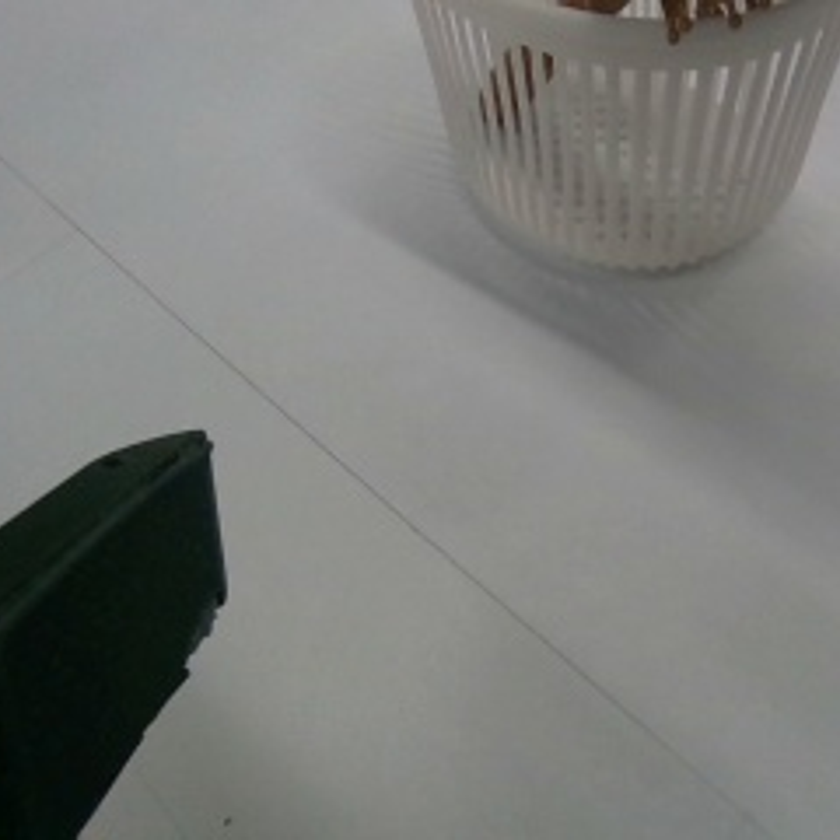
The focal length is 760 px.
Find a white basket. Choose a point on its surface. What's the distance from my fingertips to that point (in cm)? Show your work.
Where the fingertips would meet: pixel (584, 463), depth: about 11.2 cm
White basket: pixel (631, 138), depth: about 20.3 cm
Forward = object depth - fingertip depth = 20.3 - 11.2 = 9.1 cm
Right of the fingertips: about 2.0 cm
Down from the fingertips: about -8.2 cm
Distance = sqrt(forward^2 + right^2 + down^2) = sqrt(9.1^2 + 2.0^2 + (-8.2)^2) = 12.4 cm
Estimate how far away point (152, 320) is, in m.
0.268
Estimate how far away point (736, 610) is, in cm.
19.6
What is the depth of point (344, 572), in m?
0.212
